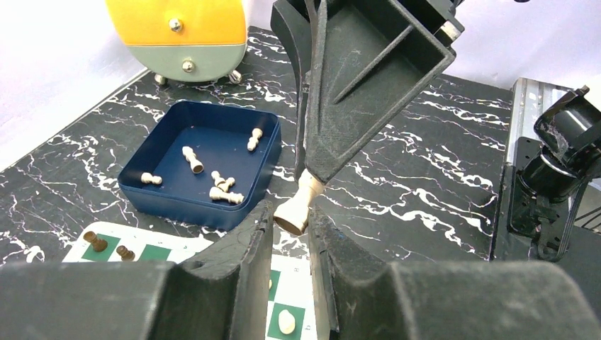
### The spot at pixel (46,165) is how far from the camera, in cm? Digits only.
49.4

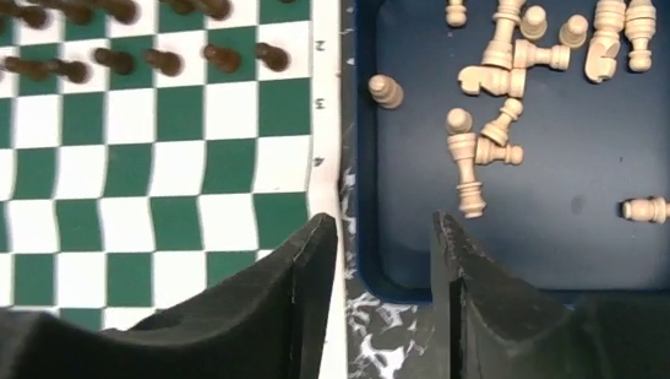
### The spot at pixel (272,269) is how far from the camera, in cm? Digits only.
10.5

